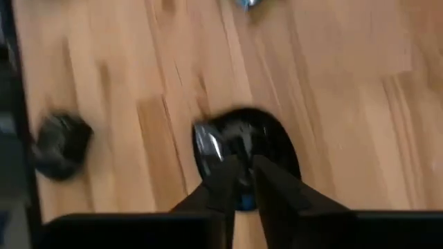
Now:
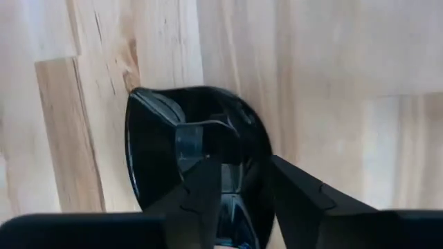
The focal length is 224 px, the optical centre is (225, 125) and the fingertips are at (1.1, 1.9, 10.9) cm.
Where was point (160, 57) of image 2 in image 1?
[221, 85]
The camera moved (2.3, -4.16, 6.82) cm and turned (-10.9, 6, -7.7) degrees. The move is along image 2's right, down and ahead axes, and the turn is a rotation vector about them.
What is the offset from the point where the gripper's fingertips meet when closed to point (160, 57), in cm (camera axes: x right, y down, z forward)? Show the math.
In image 1: (221, 85)
Lens distortion: small
Without the rotation = (221, 85) rotated by (10.9, -6, 7.7) degrees = (205, 37)
Parallax in x = 205 − 160 = 45 px
Pixels from centre = 205 − 225 = -20 px
Depth = (focal length × move right − pixels from centre × move ahead) / parallax = (224 × 2.3 − (-20) × 6.82) / 45 = (515.2 − (-136.4)) / 45 = 651.6 / 45 = 14.5 cm
Right of the camera = (x − centre x) × depth / focal length = (160 − 225) × 14.5 / 224 = -4.2 cm
Down from the camera = (y − centre y) × depth / focal length = (57 − 125) × 14.5 / 224 = -4.4 cm
Offset = (right, down, depth) − fingertips = (-4.2, -4.4, 14.5) − (1.1, 1.9, 10.9) = (-5.3, -6.3, 3.6) cm
If I closed now, would that point be between the fingertips? no
